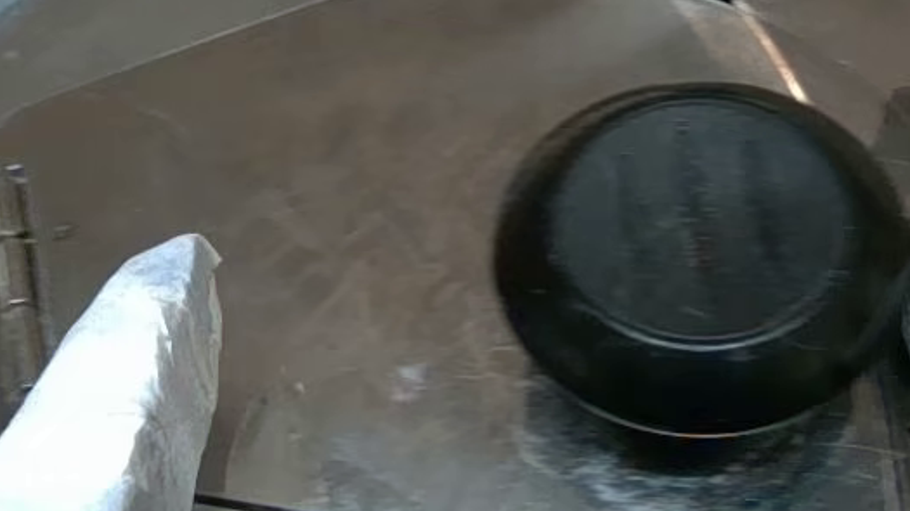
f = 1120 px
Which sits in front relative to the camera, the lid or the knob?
The knob is the nearer one.
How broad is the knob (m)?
About 0.039 m across.
